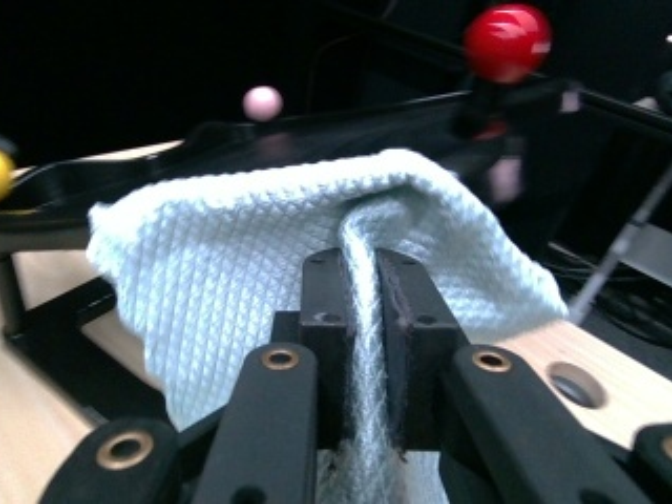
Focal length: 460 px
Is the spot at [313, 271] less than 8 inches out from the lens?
Yes

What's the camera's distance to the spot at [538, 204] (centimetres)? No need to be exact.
150 centimetres

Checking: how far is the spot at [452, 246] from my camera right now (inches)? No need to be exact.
4 inches

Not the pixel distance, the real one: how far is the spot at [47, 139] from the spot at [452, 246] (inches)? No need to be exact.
45 inches

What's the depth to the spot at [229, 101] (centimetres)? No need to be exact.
132 centimetres

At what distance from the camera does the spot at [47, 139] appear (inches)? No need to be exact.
39 inches

